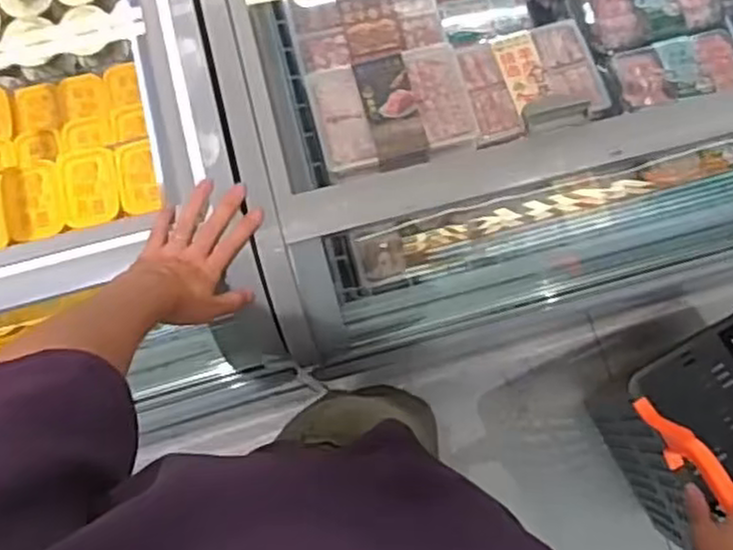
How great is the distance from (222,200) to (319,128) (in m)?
0.292

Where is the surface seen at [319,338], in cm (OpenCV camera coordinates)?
(-5.3, 7.3, 85.4)

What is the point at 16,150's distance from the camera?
1255 mm

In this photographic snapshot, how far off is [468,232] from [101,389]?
27.91 inches

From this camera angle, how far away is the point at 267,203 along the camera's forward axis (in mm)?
803

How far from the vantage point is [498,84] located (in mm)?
1119

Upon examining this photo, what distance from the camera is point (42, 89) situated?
1.334 metres

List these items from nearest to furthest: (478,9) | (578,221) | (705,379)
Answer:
(578,221) < (478,9) < (705,379)

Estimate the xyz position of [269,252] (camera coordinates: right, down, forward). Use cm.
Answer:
(-10.6, -2.6, 80.1)

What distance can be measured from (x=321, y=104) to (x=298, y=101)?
0.038 meters

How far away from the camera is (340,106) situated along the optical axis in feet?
3.450

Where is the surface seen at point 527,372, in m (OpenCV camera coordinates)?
(0.364, 0.217, 1.585)

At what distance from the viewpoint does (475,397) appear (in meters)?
1.560

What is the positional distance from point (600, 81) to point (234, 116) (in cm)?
64.2

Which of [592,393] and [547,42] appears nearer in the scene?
[547,42]

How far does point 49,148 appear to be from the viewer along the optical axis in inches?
49.53

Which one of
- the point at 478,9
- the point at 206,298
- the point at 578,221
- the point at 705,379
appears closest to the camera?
the point at 206,298

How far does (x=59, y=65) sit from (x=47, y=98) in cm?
11.7

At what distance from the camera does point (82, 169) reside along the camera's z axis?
3.608ft

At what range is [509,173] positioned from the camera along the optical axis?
835mm

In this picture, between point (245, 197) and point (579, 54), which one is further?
point (579, 54)

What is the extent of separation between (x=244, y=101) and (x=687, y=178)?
2.233ft
